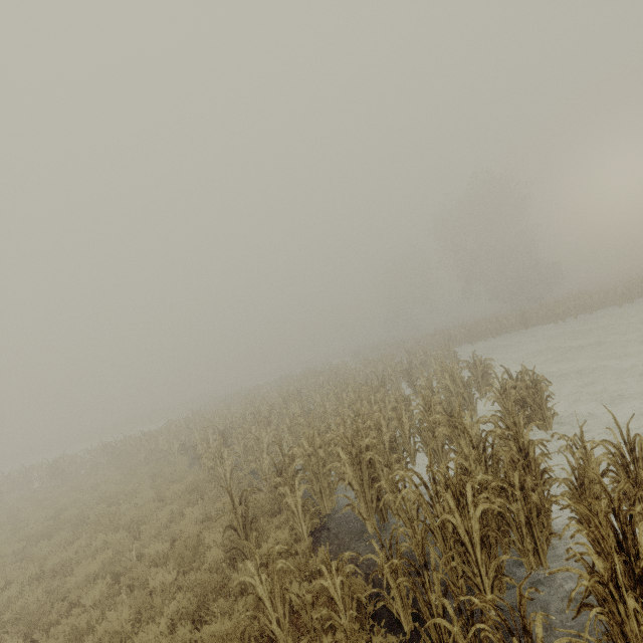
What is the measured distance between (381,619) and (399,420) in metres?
4.87

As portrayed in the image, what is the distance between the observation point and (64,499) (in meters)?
13.9

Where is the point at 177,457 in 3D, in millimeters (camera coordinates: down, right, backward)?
(6815, -7217, -16094)

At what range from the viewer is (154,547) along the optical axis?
23.9 feet

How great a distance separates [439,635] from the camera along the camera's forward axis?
11.4 feet

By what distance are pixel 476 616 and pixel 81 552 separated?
9.20 meters

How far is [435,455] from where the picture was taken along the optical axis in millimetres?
8570

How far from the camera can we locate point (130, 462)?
18.6 meters

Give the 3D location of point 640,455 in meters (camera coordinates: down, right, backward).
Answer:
(1.86, 4.43, -4.46)

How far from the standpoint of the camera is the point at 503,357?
776 inches

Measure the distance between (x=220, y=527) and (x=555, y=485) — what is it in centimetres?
702

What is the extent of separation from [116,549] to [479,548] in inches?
340

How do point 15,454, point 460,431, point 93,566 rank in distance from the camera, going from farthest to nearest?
point 15,454
point 93,566
point 460,431

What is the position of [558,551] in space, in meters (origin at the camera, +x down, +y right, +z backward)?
(3.40, 3.50, -4.76)

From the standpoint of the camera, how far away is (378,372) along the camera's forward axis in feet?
70.0

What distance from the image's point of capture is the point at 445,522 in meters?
4.53

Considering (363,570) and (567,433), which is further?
(567,433)

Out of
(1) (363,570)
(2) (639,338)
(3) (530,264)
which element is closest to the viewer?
(1) (363,570)

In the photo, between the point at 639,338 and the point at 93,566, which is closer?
the point at 93,566

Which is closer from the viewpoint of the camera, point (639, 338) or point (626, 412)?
point (626, 412)
